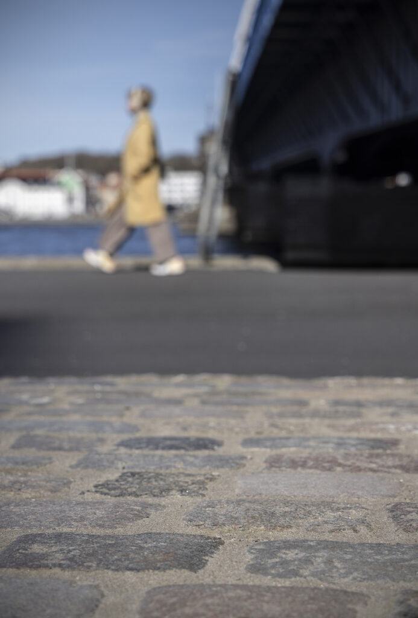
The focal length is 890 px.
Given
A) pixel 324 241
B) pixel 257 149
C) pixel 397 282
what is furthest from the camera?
pixel 257 149

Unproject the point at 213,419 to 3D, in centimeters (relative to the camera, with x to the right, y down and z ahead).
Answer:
(2, 46, 372)

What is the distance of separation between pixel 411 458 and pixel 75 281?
26.3 feet

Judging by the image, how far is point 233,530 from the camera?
230cm

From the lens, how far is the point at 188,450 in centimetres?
317

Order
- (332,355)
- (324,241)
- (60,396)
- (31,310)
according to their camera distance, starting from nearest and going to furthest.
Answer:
(60,396) < (332,355) < (31,310) < (324,241)

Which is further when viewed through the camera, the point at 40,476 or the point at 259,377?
the point at 259,377

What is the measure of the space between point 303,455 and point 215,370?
1.96 meters

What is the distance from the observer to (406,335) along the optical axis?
6.35 m

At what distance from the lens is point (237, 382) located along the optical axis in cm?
465

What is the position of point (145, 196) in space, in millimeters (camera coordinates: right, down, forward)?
(-775, -1376, 10922)

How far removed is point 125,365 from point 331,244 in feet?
48.7

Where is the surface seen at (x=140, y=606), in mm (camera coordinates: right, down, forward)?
(-138, 603, 1809)

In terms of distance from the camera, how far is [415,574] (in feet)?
6.52

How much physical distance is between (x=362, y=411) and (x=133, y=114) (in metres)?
7.71

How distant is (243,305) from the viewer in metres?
8.26

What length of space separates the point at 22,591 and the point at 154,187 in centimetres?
943

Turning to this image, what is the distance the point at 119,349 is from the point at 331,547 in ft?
12.3

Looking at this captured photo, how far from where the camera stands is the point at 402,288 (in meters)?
10.1

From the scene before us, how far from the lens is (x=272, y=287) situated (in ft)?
33.3

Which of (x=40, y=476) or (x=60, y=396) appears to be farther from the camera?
(x=60, y=396)

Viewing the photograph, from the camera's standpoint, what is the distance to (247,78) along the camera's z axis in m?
25.6

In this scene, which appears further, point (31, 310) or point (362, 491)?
point (31, 310)
